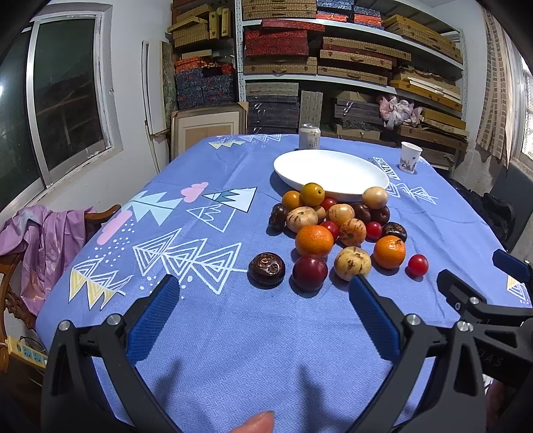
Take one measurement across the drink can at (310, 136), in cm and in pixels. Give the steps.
Real size ≈ 6.4 cm
Edges: (298, 136), (320, 137)
Apparent size = √((320 - 298)² + (137 - 136)²) = 22 px
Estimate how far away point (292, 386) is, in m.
0.13
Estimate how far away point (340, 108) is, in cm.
128.8
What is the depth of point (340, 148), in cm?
64.7
